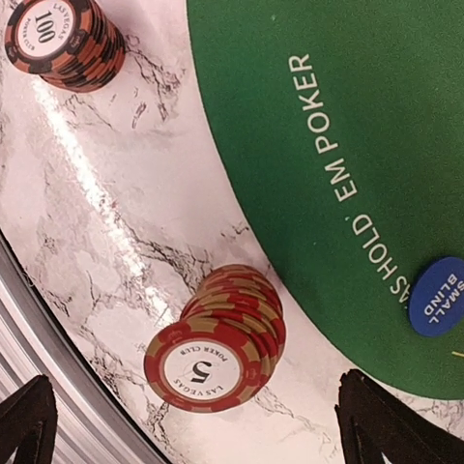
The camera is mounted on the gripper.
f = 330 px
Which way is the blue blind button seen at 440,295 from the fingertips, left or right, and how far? right by 5.3 inches
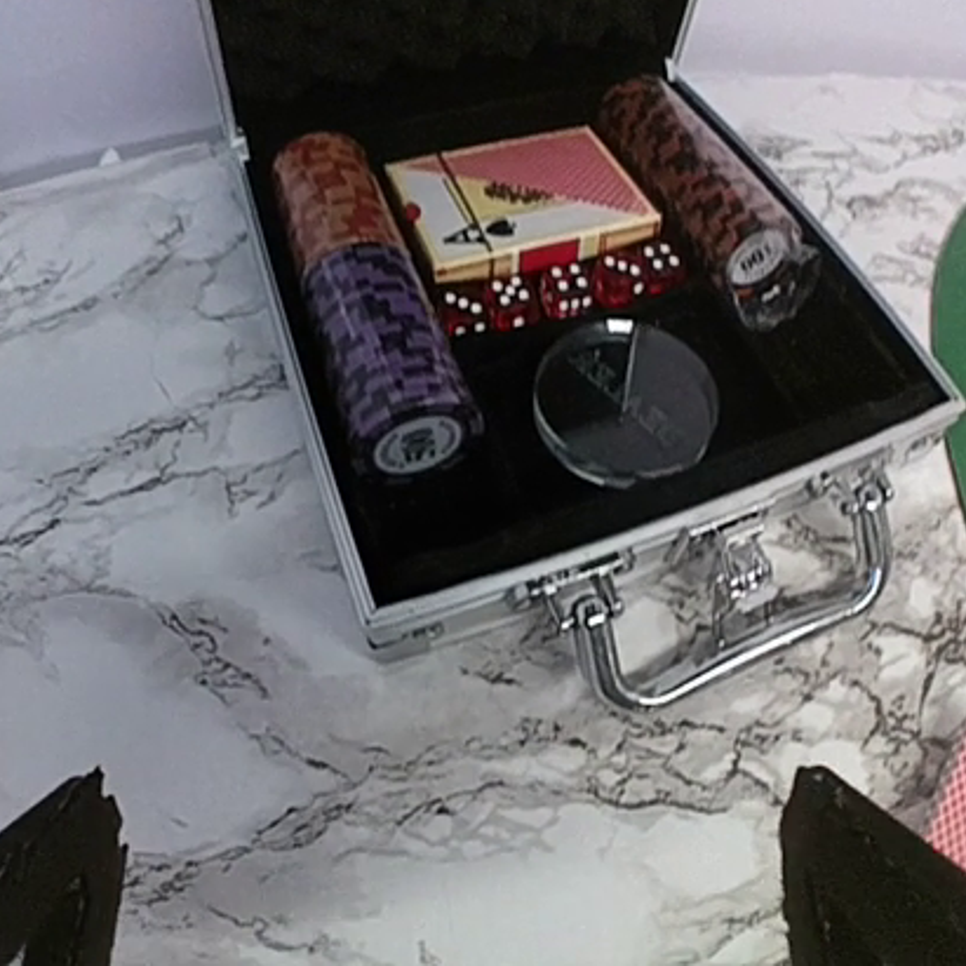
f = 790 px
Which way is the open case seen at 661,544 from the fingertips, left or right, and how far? right by 2.3 inches
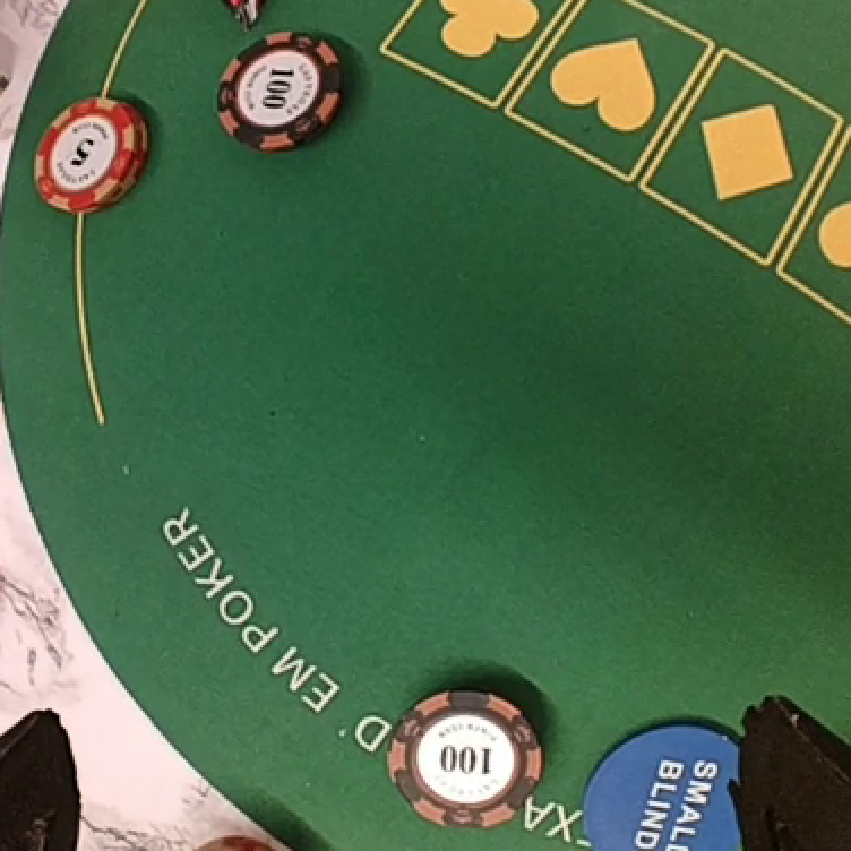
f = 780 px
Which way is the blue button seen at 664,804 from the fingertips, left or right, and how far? right by 2.8 inches
